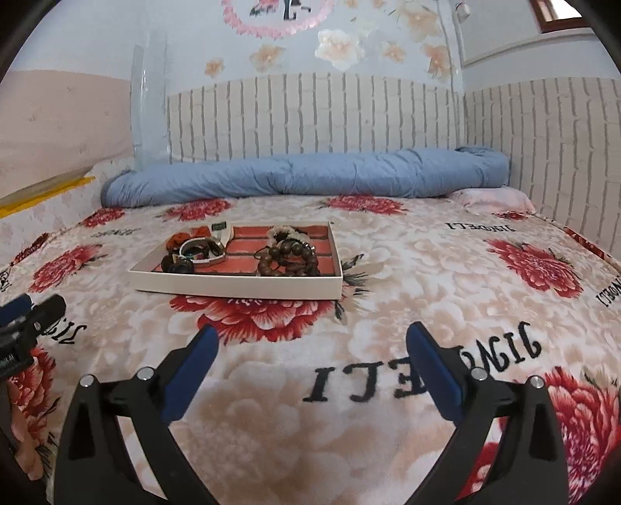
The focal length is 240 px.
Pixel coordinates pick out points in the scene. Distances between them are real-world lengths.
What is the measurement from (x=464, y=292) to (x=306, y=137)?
3.821 ft

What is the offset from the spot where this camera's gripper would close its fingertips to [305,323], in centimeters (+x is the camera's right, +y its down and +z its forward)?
(-0.7, 4.3, 14.2)

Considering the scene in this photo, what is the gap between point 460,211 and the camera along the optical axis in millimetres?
723

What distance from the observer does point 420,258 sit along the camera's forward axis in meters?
0.40

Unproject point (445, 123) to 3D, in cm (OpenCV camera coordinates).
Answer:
(81.2, -79.6, 112.1)

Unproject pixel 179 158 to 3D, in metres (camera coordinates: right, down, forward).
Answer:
(-0.807, -0.588, 1.219)

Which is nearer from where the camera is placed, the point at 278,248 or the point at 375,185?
the point at 278,248

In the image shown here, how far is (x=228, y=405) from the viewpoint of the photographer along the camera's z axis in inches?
6.41

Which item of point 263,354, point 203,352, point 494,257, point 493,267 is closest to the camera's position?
point 203,352

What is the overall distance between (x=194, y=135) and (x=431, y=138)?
1.40 m

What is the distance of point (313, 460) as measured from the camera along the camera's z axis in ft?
0.39

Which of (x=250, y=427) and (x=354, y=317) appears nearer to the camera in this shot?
(x=250, y=427)

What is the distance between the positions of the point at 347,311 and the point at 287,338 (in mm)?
86

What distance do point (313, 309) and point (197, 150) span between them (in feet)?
4.34

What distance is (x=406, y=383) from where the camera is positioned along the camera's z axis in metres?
0.18

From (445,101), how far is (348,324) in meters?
1.50

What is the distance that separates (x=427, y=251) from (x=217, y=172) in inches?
32.71

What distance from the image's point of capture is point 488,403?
4.7 cm

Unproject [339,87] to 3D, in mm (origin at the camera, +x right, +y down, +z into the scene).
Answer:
(152, -913, 1070)

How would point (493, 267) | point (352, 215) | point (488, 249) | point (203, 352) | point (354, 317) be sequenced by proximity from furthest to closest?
point (352, 215) > point (488, 249) > point (493, 267) > point (354, 317) > point (203, 352)

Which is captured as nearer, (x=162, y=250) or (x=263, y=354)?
(x=263, y=354)

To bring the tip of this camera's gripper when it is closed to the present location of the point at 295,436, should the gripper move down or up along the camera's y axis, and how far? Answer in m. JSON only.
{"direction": "down", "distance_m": 0.096}

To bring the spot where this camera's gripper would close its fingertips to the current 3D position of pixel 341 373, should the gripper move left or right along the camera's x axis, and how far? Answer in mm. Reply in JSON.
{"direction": "right", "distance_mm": 27}

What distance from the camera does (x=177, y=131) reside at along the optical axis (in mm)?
1145

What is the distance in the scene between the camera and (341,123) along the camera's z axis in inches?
45.74

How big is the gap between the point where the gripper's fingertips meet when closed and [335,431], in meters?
0.10

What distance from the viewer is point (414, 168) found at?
0.85 metres
